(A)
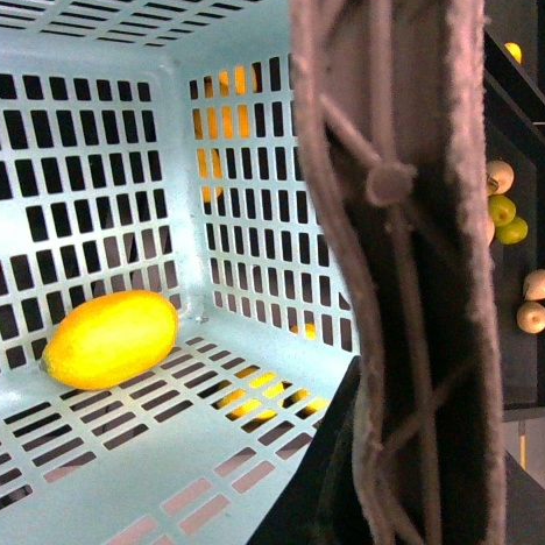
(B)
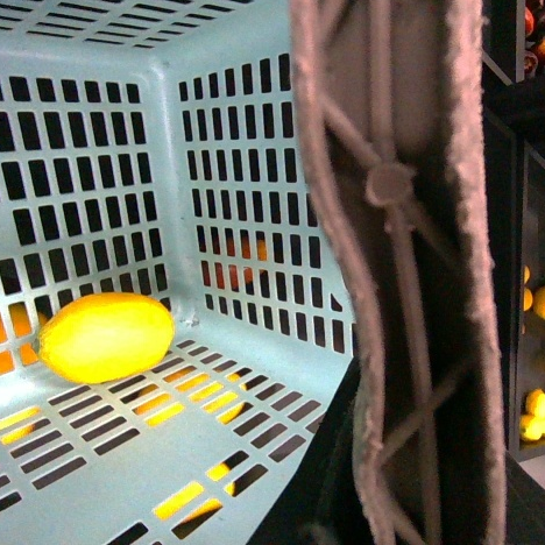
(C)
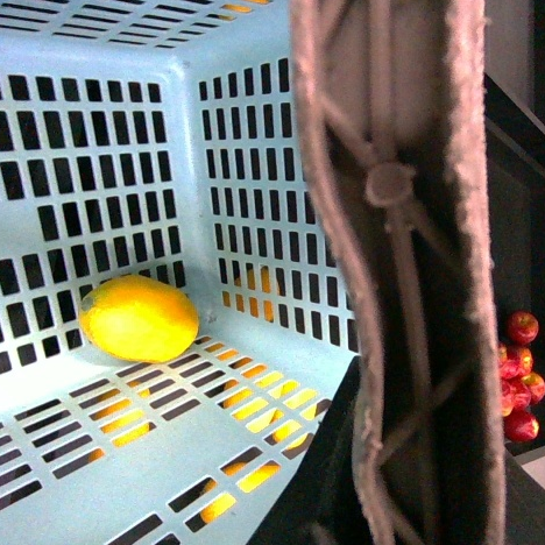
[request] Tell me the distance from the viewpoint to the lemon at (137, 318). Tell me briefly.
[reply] The distance from the camera to the lemon at (137, 318) is 28.6 cm.
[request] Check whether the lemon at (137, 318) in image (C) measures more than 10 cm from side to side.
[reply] no
